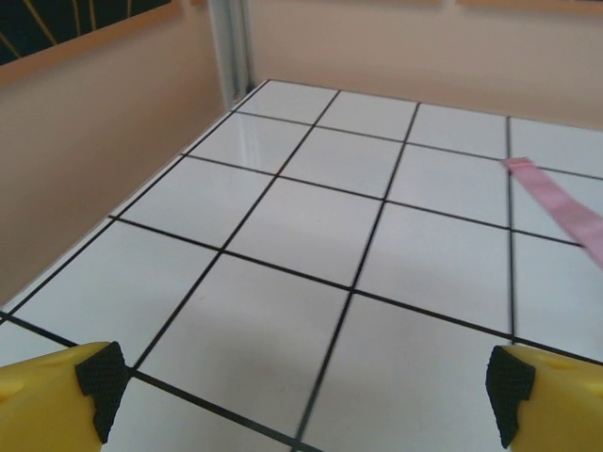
Any idea how far the surface at (579, 358) is from the surface at (311, 246)?
Answer:
7.0 inches
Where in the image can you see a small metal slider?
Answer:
No small metal slider in this image
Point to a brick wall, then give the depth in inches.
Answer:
Not found
Checking: how far is the pink strap from my camera right now?
Answer:
12.0 inches
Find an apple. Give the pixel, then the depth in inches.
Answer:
Not in the image
